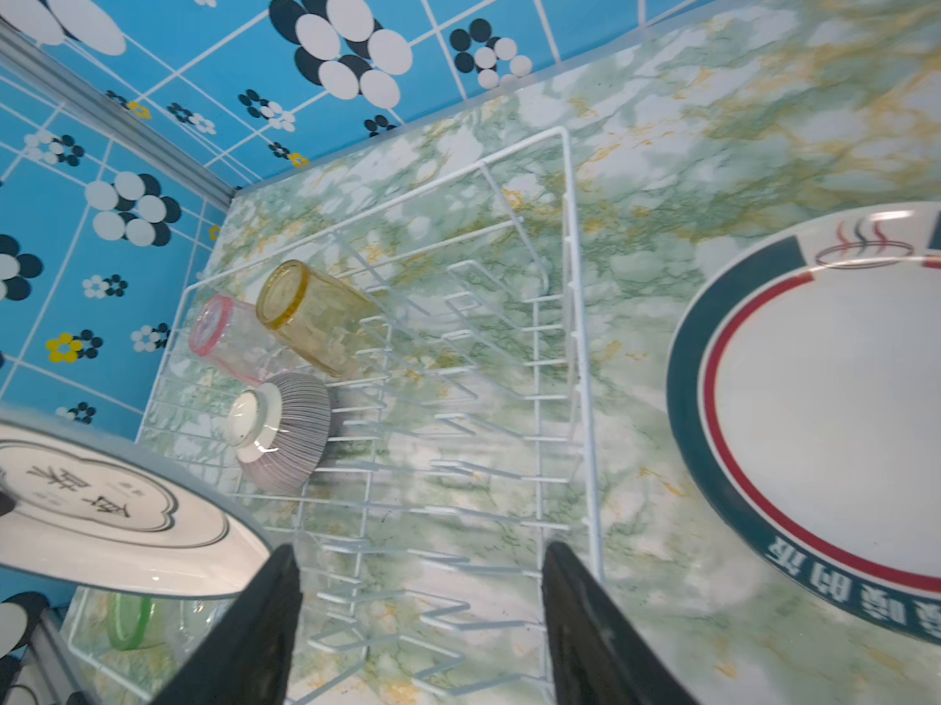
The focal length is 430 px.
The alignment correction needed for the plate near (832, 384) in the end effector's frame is 215 millimetres to the right and 39 millimetres down.
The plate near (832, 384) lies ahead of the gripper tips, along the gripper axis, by 119 millimetres.
